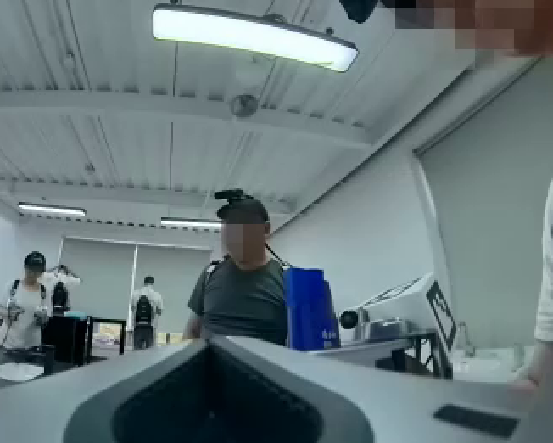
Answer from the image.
When the surface at x=336, y=233 and the surface at x=107, y=124 are compared by camera distance, the farther is the surface at x=336, y=233.
The surface at x=0, y=228 lies at roughly 11 ft from the camera.
The surface at x=351, y=285 has a depth from the camera of 10 ft.
The distance from the camera to the surface at x=302, y=184 exceeds that to the surface at x=363, y=236 by 2 ft.
The distance between the lens and the surface at x=389, y=207 is 9 ft.
A straight line from the surface at x=389, y=207 to the surface at x=107, y=124 would be 10 ft long.
The direct distance between the surface at x=351, y=285 and the surface at x=302, y=184 works out to 5 ft.
